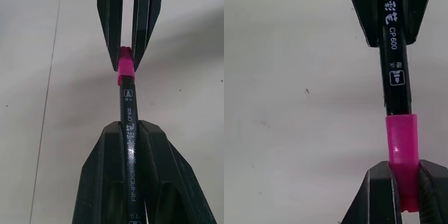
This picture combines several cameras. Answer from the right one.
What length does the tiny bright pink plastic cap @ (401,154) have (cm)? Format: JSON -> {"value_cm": 3.2}
